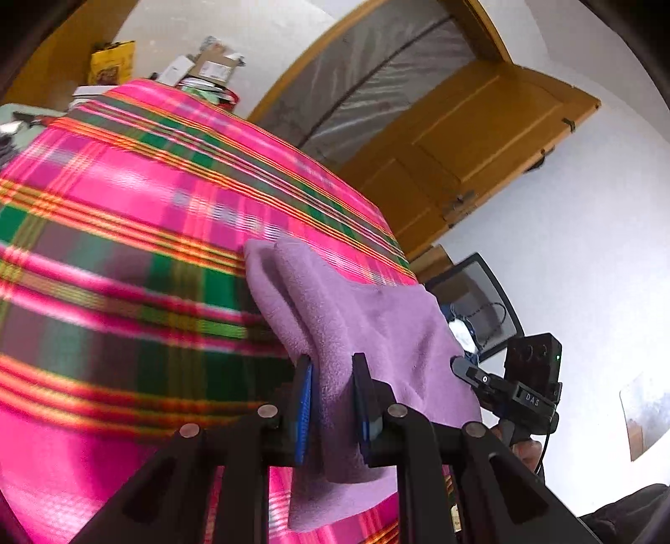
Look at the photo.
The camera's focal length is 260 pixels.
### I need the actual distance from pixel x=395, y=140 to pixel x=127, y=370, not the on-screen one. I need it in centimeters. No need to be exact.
Looks like 165 cm.

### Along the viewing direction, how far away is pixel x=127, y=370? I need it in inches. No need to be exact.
Close to 4 in.

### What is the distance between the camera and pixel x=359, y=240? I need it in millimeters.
Maybe 458 mm.

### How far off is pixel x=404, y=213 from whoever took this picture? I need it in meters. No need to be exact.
1.12 m.

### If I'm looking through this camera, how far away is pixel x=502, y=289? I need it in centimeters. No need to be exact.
It's 87 cm away.

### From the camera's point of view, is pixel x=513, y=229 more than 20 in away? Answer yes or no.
Yes.

